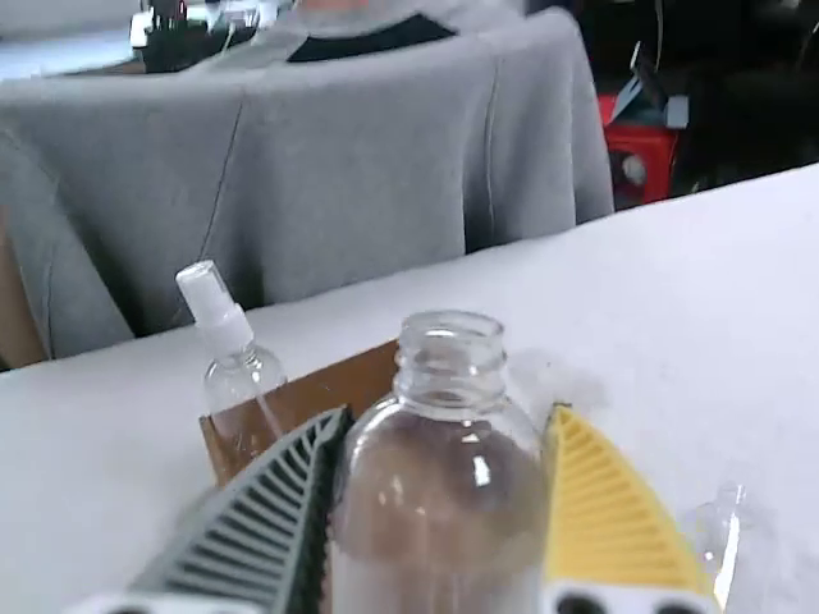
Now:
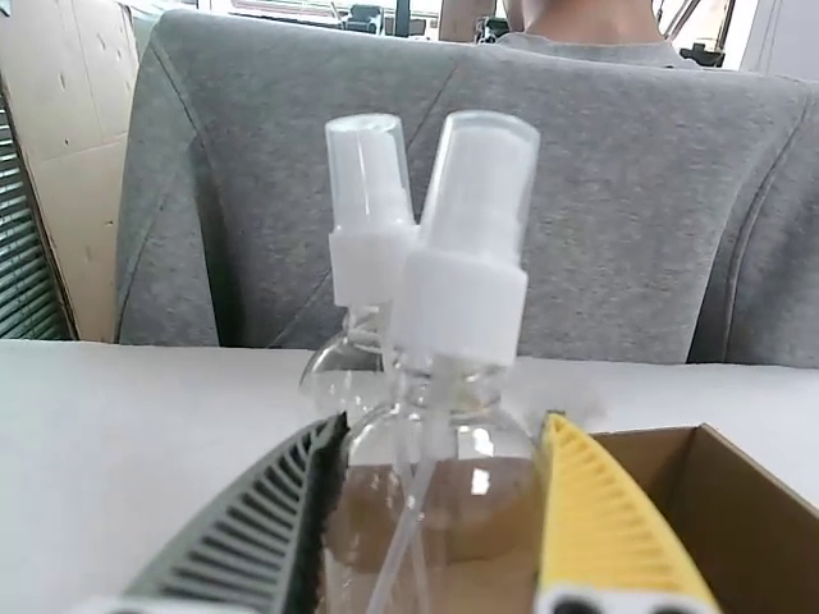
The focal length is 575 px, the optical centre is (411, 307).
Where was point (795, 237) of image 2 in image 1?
[520, 148]
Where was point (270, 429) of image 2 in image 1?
[191, 386]
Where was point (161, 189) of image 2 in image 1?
[46, 236]
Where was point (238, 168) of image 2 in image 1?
[100, 204]
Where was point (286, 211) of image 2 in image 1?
[149, 228]
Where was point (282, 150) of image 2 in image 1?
[130, 186]
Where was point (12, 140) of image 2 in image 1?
out of view
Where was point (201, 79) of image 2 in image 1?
[47, 147]
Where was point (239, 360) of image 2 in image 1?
[153, 343]
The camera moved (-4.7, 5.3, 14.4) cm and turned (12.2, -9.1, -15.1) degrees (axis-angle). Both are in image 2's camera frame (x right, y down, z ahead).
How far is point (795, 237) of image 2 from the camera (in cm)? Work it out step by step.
Match in image 1: (520, 148)
Lens distortion: small
Corrected for the turn = (520, 148) rotated by (-12.2, 9.1, 15.1) degrees = (636, 315)
Shift in x = 636 - 795 = -159 px
Pixels from centre = 636 - 411 = 225 px
Depth = (focal length * move right - pixels from centre * move ahead) / shift = (575 * (-4.7) - 225 * 14.4) / (-159) = (-2702.5 - 3240) / (-159) = -5942.5 / (-159) = 37.4 cm
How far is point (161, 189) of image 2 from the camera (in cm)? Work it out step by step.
Match in image 1: (46, 236)
Lens distortion: small
Corrected for the turn = (46, 236) rotated by (-12.2, 9.1, 15.1) degrees = (180, 286)
Shift in y = 286 - 189 = 97 px
Pixels from centre = 286 - 307 = -21 px
Depth = (focal length * move down - pixels from centre * move ahead) / shift = (575 * 5.3 - (-21) * 14.4) / 97 = (3047.5 - (-302.4)) / 97 = 3349.9 / 97 = 34.5 cm
